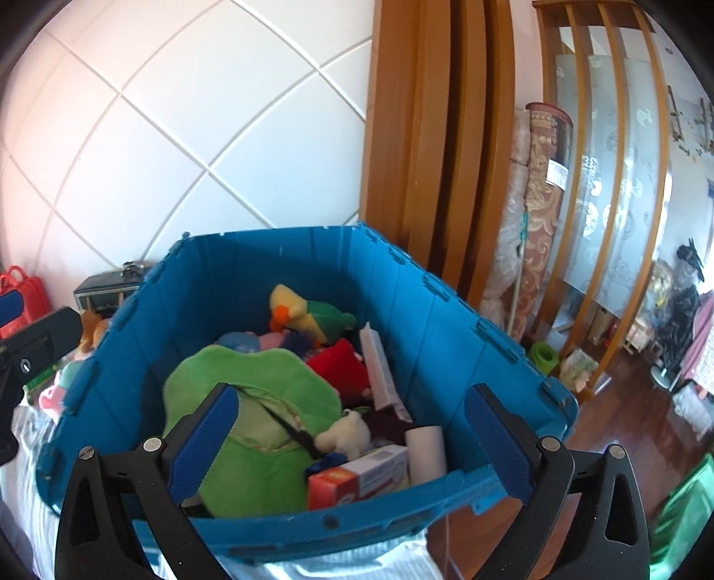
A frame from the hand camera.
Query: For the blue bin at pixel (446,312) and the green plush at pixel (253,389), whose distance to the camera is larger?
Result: The blue bin
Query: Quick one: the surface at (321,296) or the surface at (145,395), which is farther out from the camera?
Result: The surface at (321,296)
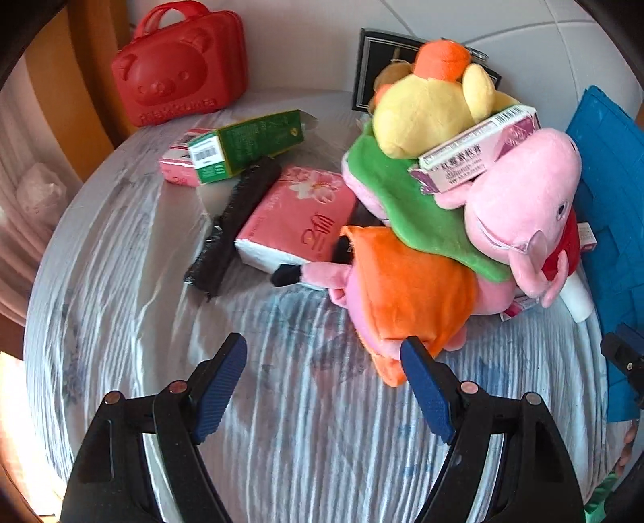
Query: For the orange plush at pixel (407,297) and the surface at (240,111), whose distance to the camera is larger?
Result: The surface at (240,111)
